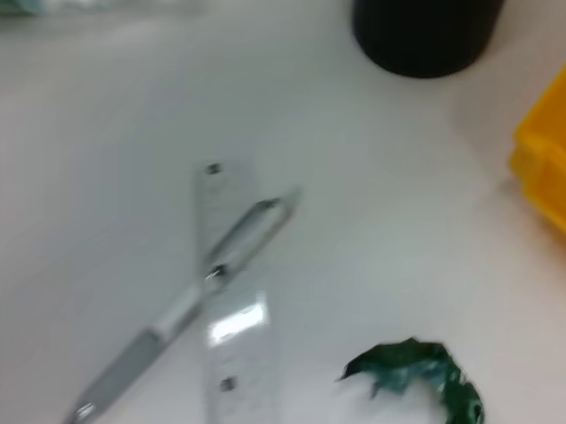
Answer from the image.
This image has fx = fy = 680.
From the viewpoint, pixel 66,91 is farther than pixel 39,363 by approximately 6.0 cm.
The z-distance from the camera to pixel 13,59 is 38.2 cm.
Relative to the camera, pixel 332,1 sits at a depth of 39.1 cm.
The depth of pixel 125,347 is 31.2 cm.
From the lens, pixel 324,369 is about 30.5 cm away.
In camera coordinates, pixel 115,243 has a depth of 33.4 cm.
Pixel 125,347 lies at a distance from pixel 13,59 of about 17.8 cm.
